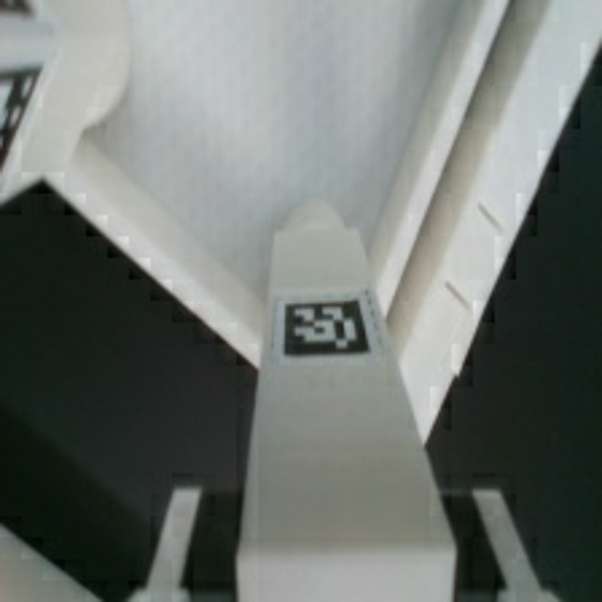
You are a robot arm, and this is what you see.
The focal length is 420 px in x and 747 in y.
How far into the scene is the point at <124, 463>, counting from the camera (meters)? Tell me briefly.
Estimated at 0.204 metres.
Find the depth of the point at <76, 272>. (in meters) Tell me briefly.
0.187 metres or so.
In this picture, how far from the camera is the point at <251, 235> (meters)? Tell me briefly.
Looks like 0.186 metres.
